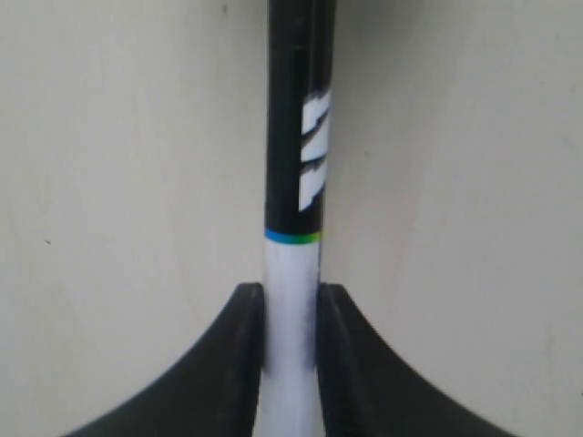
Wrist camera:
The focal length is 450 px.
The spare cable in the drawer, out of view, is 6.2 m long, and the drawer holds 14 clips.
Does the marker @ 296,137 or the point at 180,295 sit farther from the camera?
point at 180,295
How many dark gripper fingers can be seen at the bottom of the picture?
Two fingers
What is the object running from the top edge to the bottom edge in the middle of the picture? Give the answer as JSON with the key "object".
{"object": "marker"}
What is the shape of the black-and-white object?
Long, thin cylinder
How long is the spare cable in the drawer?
The spare cable is 6.2 m long.
